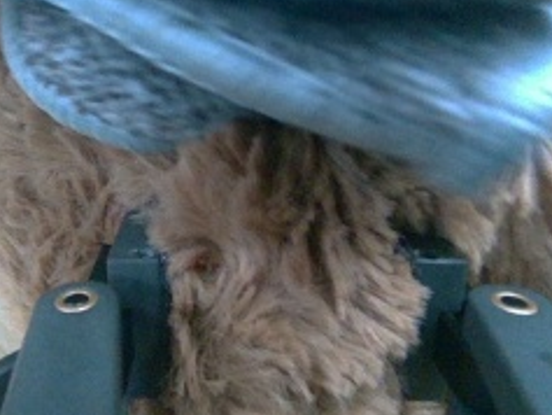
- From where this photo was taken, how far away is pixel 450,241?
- 8.1 centimetres
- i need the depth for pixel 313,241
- 7.7 centimetres
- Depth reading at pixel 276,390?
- 7.3 centimetres
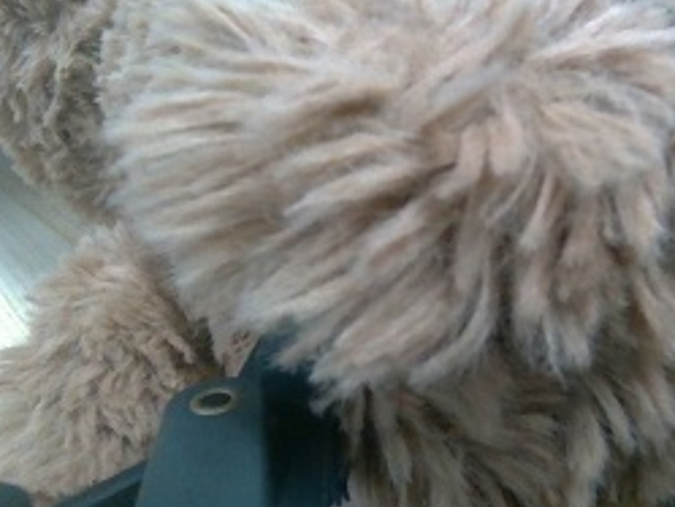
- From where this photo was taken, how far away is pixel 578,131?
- 5.9 centimetres
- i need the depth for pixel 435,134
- 6.4 centimetres
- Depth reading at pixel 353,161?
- 6.6 centimetres
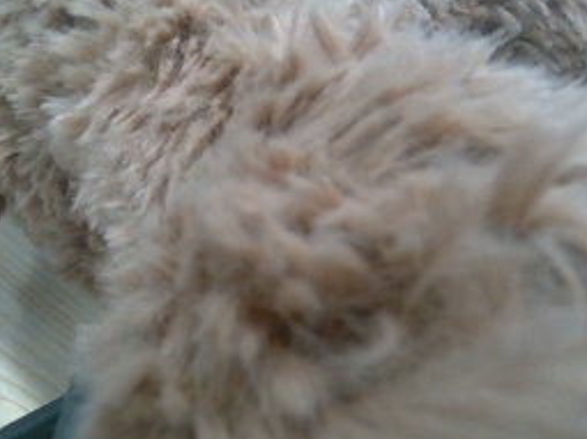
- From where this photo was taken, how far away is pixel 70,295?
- 15.8 centimetres
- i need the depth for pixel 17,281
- 16.4 centimetres
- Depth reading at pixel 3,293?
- 16.0 centimetres
